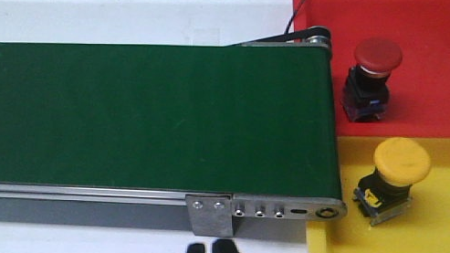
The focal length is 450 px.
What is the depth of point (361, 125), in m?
0.394
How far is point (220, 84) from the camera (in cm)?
37.7
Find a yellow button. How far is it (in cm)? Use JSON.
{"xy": [402, 160], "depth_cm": 31.7}
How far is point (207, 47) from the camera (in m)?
0.401
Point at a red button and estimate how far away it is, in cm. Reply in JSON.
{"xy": [379, 55], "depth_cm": 37.4}
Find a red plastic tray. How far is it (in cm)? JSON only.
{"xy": [432, 2], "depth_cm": 51.7}
